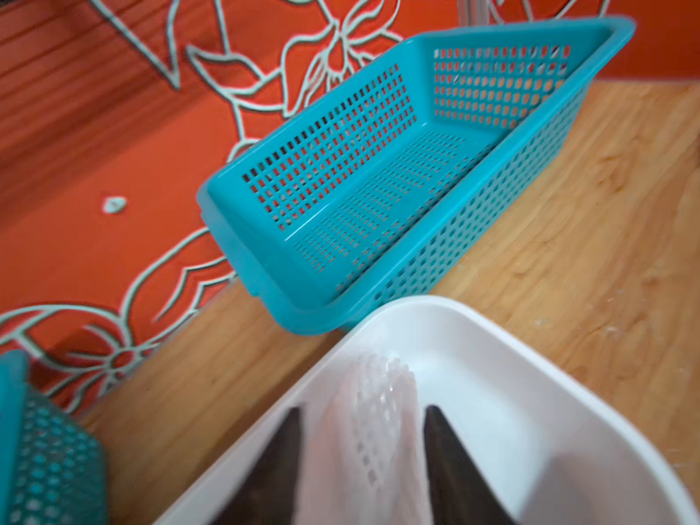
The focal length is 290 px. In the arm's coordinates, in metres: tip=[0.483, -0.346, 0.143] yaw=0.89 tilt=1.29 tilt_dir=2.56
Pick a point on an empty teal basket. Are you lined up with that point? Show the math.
Empty teal basket: pixel (392, 182)
Spot straight below the gripper: (431, 493)
Offset right in the image ≈ 0.004 m
Offset up in the image ≈ 0.300 m
Image right, in the arm's axes = (cos(yaw), sin(yaw)) = (cos(0.89), sin(0.89)) = (0.629, 0.777)
Image up, in the arm's axes = (-sin(yaw), cos(yaw)) = (-0.777, 0.629)
Move = offset right × image right + offset up × image up = 0.004 × (0.629, 0.777) + 0.300 × (-0.777, 0.629) = (-0.231, 0.192) m
New position = tip + move = (0.483, -0.346) + (-0.231, 0.192) = (0.252, -0.154) m
Distance to move = √((-0.231)² + 0.192²) = 0.300 m
Lined up (within 0.02 m)? 0.300 ≥ 0.02, so no
